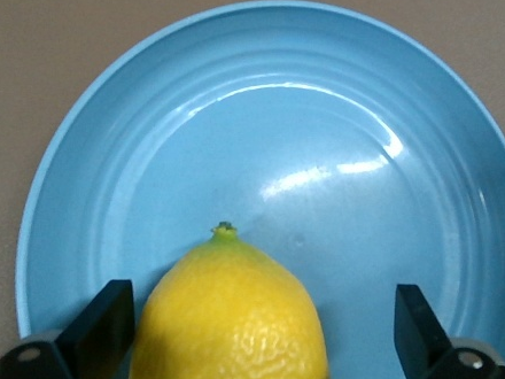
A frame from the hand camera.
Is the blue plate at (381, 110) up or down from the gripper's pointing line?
up

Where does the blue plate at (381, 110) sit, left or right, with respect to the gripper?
right

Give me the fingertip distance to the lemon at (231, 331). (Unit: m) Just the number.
0.045

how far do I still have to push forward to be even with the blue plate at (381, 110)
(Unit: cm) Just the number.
4.2

